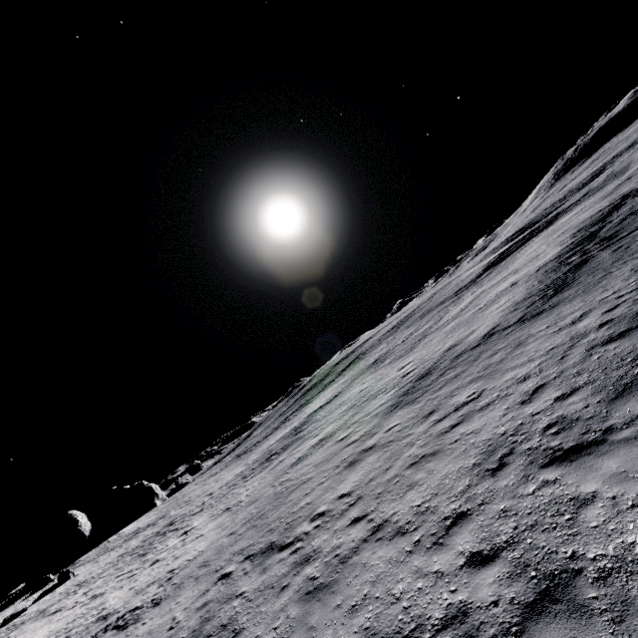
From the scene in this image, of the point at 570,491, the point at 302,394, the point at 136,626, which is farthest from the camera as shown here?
the point at 302,394

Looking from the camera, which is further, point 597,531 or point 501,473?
point 501,473

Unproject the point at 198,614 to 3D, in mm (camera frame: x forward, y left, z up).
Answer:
(9391, 3536, -8701)

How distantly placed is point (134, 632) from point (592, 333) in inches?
696

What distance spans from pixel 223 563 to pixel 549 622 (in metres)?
11.9

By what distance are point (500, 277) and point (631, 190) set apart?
9198 mm

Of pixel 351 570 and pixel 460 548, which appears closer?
pixel 460 548

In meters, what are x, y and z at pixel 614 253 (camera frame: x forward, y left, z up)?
(13.09, -12.13, 2.68)

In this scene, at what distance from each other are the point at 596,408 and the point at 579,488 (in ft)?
6.68

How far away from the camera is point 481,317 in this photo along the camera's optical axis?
1925 centimetres

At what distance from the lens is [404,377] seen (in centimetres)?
2022

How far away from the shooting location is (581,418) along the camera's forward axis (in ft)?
19.8

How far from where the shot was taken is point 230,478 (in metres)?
36.7

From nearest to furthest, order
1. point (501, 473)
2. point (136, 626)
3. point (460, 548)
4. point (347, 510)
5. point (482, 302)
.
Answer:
point (460, 548), point (501, 473), point (347, 510), point (136, 626), point (482, 302)

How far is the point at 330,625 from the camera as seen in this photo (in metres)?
5.68

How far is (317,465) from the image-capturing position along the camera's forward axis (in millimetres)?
15922

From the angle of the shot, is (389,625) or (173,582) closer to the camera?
(389,625)

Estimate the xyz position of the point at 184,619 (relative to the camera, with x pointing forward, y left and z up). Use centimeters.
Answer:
(966, 406, -910)

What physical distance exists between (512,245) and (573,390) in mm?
40298

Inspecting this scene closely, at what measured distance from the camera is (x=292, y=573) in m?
8.12

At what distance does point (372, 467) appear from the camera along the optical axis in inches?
428

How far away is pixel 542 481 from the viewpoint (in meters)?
5.34

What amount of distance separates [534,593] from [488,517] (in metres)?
1.55
